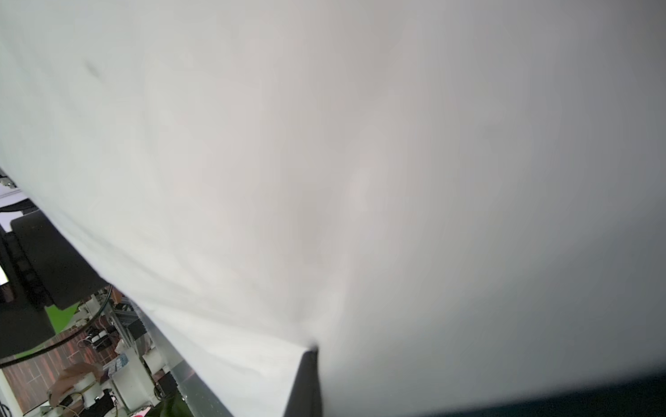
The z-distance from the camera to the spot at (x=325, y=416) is 70 mm.
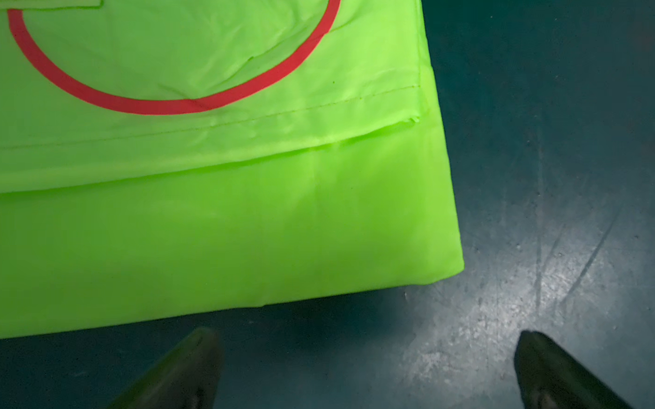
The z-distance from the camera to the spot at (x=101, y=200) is 143 mm.
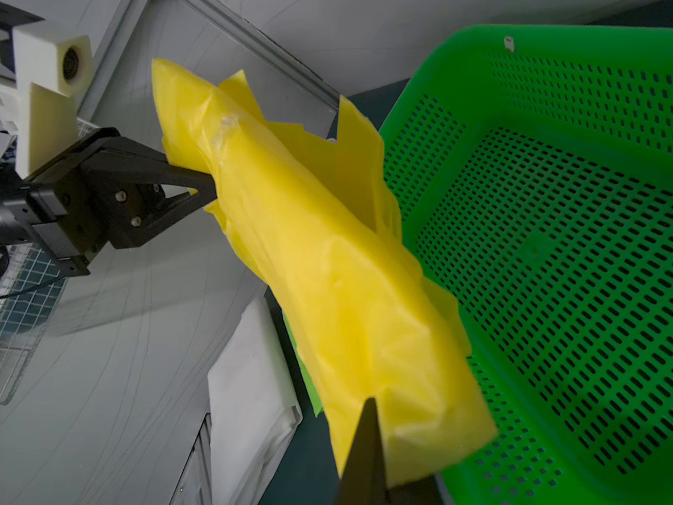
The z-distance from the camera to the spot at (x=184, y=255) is 686 mm.
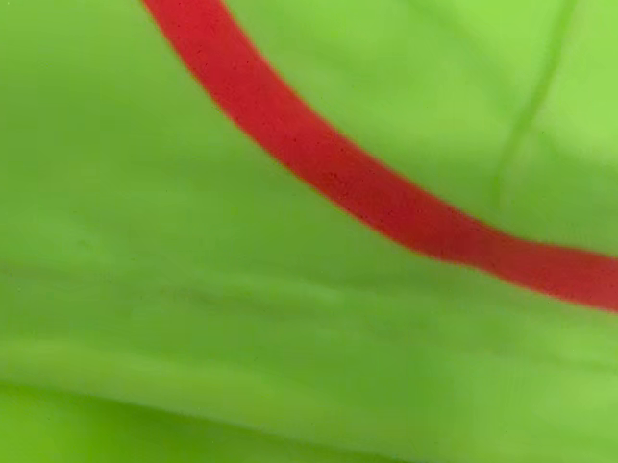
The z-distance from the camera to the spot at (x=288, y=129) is 77 mm.
